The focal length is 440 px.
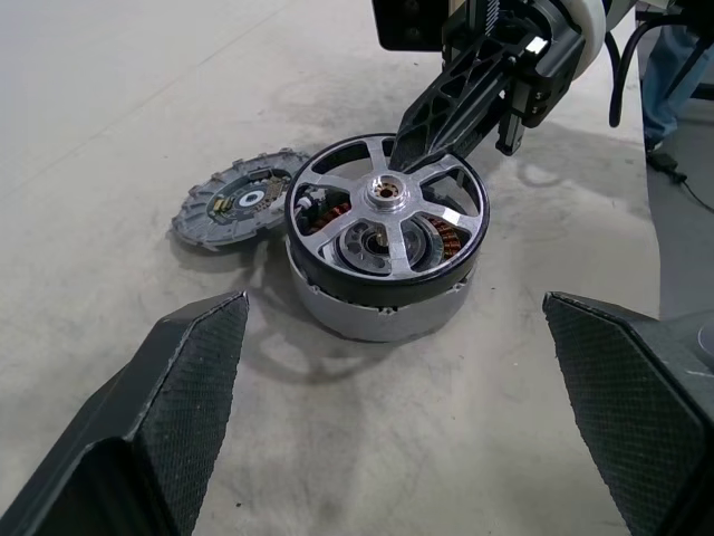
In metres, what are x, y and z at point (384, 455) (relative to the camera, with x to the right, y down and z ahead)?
(0.010, 0.070, 0.164)

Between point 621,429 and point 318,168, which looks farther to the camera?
point 318,168

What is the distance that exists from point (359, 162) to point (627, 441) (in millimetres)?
166

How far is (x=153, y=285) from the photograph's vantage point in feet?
0.733

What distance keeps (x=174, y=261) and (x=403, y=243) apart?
13.1 cm

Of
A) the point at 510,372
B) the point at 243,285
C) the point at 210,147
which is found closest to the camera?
the point at 510,372

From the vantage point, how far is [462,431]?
16.9 cm

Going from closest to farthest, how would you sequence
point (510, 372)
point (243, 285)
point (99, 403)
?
point (99, 403)
point (510, 372)
point (243, 285)

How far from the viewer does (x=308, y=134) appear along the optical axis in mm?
316

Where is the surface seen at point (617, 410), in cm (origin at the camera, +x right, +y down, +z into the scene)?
(4.5, 2.4, 7.5)

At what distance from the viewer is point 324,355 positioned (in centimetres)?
19.4

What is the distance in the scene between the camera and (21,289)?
8.75 inches

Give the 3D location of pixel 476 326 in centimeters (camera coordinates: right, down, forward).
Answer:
(5.5, 2.6, 20.1)

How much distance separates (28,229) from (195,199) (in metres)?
0.099

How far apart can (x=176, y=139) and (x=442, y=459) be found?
27.7 centimetres

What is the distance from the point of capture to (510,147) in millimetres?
235

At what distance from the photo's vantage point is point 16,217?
0.851 feet

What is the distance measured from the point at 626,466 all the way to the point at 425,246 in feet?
0.394

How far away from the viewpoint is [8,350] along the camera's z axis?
0.652 feet

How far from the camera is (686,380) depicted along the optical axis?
6.3 cm

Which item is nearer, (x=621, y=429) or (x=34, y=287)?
(x=621, y=429)

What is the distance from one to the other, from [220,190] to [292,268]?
0.098m

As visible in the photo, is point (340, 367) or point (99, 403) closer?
point (99, 403)
